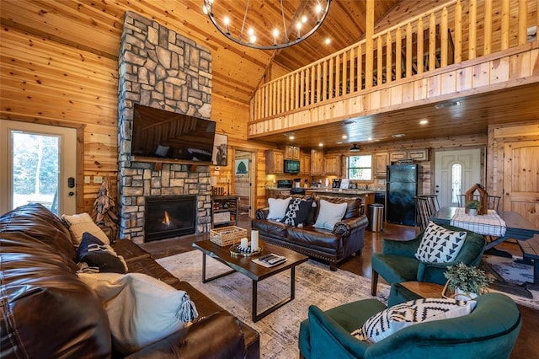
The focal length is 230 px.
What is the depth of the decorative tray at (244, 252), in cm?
239.2
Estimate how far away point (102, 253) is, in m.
1.465
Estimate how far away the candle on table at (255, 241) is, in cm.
245.7
